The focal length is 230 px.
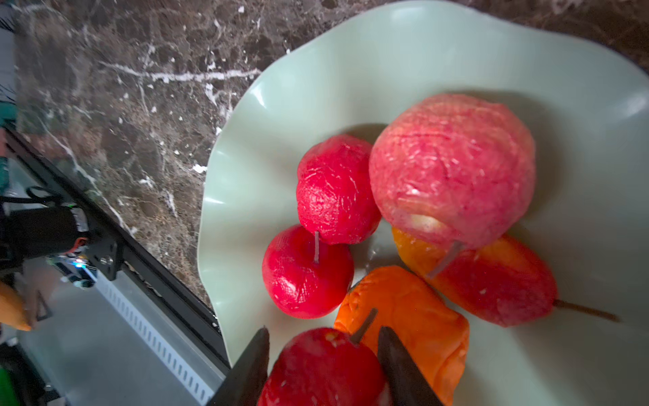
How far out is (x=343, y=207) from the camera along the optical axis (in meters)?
0.115

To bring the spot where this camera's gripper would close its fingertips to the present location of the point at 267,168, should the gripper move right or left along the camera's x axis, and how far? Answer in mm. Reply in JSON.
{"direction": "left", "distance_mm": 34}

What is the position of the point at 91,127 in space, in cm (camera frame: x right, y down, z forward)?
(-32.1, -10.5, 31.7)

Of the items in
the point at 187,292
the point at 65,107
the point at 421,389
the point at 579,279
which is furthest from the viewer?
the point at 65,107

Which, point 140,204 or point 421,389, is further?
point 140,204

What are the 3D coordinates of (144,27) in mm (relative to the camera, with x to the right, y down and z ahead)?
(-192, -182, 247)

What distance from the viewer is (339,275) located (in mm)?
139

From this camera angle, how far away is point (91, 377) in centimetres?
41.9

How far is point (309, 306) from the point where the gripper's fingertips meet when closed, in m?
0.041

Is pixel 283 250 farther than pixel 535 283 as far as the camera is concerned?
Yes

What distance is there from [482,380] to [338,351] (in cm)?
11.6

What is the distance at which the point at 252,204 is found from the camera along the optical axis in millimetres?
153

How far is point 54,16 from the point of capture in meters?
0.318

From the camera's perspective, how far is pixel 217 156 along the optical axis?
5.43 inches

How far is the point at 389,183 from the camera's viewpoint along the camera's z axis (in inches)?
3.36

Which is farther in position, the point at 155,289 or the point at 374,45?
the point at 155,289

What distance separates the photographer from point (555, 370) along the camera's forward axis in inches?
4.13

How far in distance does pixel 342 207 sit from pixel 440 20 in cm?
8.0

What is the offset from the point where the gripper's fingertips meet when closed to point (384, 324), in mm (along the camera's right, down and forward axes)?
(31, 4, 18)

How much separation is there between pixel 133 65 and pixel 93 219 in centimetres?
21.2

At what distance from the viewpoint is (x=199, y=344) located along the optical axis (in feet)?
0.903

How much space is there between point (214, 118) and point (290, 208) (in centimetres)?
12.9

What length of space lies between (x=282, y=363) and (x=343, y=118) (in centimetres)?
11.0

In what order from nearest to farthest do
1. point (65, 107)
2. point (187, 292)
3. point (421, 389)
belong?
point (421, 389) → point (187, 292) → point (65, 107)

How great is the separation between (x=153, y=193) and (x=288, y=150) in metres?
0.228

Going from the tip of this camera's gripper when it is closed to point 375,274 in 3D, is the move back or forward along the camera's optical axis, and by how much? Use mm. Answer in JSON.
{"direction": "forward", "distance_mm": 36}

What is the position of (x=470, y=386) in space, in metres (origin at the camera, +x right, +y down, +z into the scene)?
(0.089, 0.100, 0.136)
